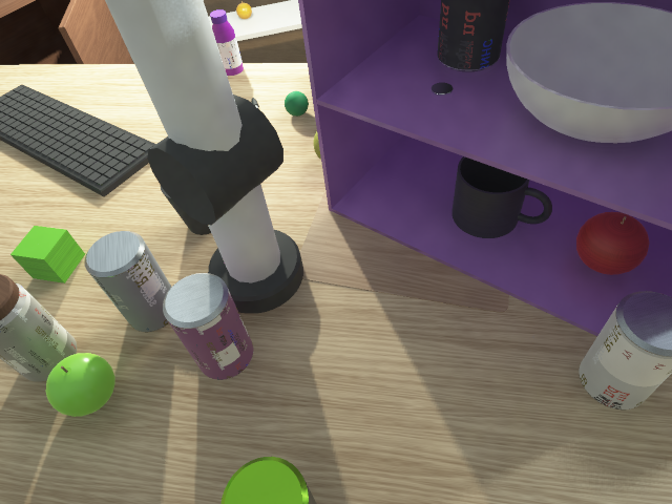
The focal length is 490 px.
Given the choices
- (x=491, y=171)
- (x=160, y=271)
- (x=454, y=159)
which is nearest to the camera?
(x=160, y=271)

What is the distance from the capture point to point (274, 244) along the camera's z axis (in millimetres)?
583

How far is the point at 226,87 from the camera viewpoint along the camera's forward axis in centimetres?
42.6

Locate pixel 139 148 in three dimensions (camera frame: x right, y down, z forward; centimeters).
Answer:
(-33.6, -17.6, 82.9)

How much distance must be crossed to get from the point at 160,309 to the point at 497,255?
0.425 meters

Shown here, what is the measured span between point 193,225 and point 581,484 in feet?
1.805

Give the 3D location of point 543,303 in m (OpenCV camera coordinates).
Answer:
(0.244, 0.061, 0.572)

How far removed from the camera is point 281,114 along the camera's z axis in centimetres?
87.9

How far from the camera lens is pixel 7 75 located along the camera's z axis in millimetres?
1071

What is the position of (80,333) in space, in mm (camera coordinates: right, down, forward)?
(-323, 103, 614)

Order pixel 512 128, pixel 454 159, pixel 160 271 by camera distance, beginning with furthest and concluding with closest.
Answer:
pixel 454 159, pixel 160 271, pixel 512 128

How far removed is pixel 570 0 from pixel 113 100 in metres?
0.818

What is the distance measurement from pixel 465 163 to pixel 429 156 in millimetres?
125

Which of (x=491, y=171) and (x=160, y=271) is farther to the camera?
(x=491, y=171)

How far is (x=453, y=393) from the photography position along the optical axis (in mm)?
521

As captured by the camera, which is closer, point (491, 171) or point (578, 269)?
point (578, 269)

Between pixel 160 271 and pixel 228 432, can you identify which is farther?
pixel 160 271

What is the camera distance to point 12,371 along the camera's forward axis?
1.930ft

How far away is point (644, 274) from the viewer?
0.585 m

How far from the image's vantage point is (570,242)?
0.627 meters

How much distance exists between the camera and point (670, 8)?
0.501 metres

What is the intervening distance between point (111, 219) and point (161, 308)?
237 millimetres

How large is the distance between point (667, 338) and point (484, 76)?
1.103ft
